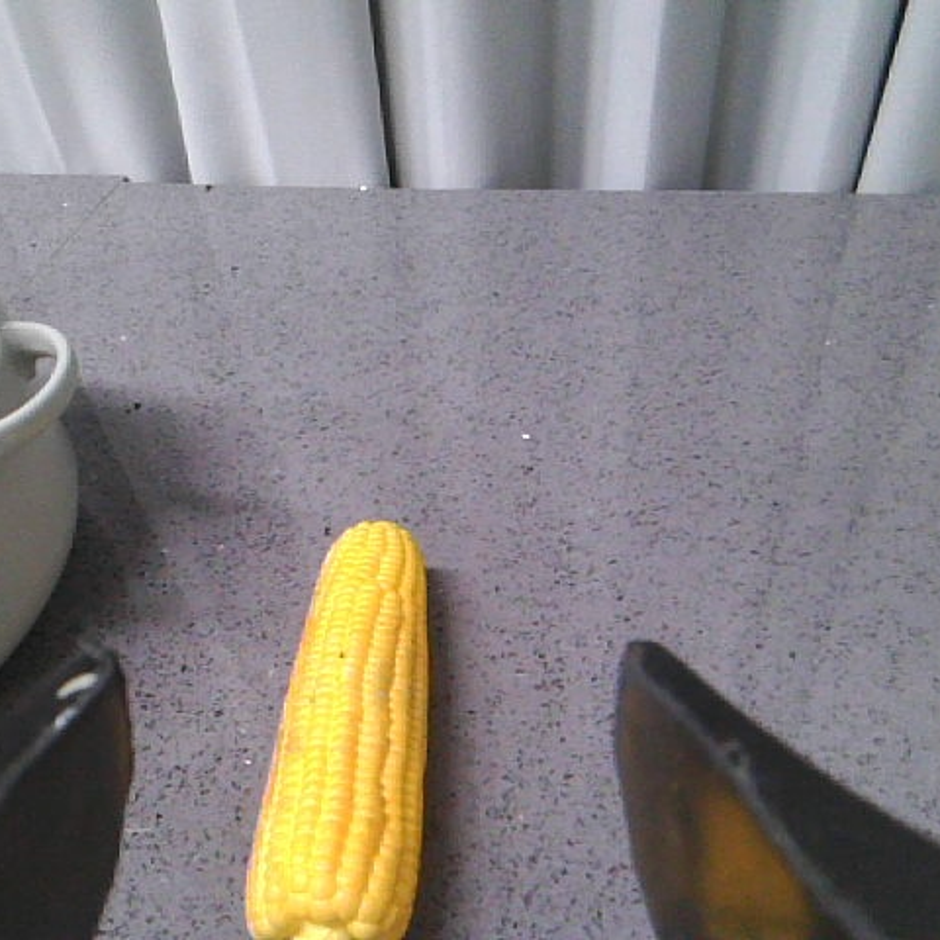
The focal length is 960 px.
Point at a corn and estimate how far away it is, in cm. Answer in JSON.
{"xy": [335, 856], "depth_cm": 26.5}
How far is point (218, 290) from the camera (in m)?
0.587
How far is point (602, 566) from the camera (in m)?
0.393
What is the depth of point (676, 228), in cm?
58.5
